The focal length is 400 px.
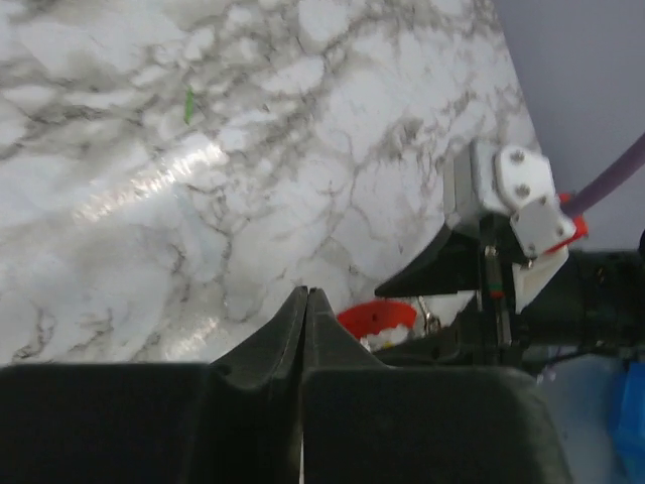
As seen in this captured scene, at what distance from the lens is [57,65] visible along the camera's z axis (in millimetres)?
218

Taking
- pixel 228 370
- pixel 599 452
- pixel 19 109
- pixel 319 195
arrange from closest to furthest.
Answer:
pixel 228 370 → pixel 19 109 → pixel 319 195 → pixel 599 452

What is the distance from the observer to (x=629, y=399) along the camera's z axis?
69.2cm

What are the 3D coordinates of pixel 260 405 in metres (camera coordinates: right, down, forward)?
(-0.008, 0.019, 0.046)

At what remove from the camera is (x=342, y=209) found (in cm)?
34.5

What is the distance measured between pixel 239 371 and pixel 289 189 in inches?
9.76

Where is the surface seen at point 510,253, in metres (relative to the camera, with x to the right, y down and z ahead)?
(0.084, 0.003, 0.178)

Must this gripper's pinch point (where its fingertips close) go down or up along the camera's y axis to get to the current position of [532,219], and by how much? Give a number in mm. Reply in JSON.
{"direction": "up", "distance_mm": 30}

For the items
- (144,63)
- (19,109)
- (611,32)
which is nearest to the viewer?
(19,109)

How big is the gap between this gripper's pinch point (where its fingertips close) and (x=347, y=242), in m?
0.198

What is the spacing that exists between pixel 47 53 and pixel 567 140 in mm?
721

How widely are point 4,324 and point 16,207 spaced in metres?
0.059

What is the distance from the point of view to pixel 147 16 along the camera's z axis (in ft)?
0.832

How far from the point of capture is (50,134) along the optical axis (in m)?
0.213

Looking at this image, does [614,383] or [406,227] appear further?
[614,383]

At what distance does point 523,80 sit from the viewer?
0.656 m

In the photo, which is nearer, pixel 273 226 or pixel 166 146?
pixel 166 146

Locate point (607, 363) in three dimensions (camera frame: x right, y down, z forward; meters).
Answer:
(0.523, 0.216, 0.723)

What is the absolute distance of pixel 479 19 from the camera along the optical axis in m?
0.558

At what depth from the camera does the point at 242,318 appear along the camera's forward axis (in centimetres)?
27.4

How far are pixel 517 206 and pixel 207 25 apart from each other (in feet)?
0.811

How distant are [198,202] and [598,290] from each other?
9.55 inches

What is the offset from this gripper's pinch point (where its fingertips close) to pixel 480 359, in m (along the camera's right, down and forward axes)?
(0.084, 0.038, 0.048)

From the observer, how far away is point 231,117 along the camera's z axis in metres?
0.285

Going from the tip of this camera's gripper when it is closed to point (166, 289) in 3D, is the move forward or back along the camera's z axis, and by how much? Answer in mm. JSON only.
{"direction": "forward", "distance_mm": 94}

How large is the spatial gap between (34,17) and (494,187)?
256mm

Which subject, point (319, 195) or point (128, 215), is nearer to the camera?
point (128, 215)
